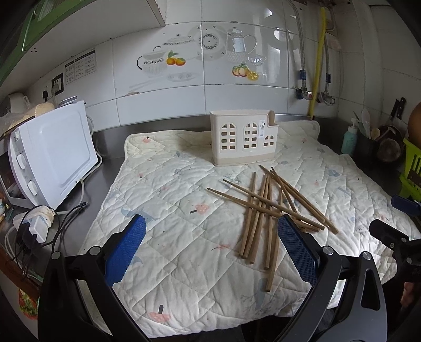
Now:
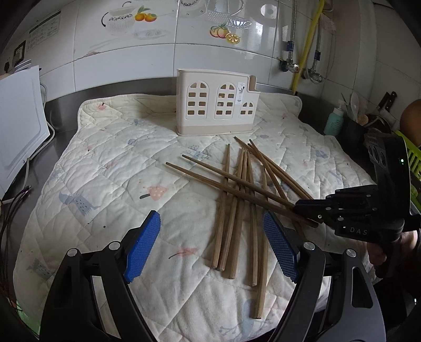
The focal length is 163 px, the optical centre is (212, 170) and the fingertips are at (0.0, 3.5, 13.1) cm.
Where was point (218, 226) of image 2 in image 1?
[245, 230]
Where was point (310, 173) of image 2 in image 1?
[320, 190]
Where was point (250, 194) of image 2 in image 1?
[268, 209]
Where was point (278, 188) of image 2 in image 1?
[291, 204]
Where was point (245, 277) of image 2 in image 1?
[261, 263]
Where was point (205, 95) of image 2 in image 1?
[234, 133]
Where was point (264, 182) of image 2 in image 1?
[280, 200]
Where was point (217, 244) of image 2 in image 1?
[243, 241]
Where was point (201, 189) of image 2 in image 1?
[233, 206]
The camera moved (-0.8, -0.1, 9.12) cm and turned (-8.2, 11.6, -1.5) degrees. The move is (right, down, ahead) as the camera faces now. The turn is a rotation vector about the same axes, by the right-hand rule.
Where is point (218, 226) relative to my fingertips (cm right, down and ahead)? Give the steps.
Match in image 1: (245, 230)
Lens distortion: too large to triangulate
Estimated depth: about 17.4 cm
Right of the camera: about 0.7 cm
Down from the camera: about 6.2 cm
From the fingertips = (right, down, depth) - fingertips = (0.7, 6.2, 17.4) - (0.0, 3.5, 13.1) = (0.7, 2.7, 4.3) cm
Between the fingers? no
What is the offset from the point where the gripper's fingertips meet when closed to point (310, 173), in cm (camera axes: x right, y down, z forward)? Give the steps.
Match in image 1: (320, 190)
Lens distortion: too large to triangulate
Estimated depth: about 27.9 cm
Right of the camera: about 19.3 cm
Down from the camera: about 0.6 cm
From the fingertips = (right, down, depth) - fingertips = (19.3, 0.6, 27.9) - (0.0, 3.5, 13.1) = (19.3, -2.9, 14.8) cm
Between the fingers? no
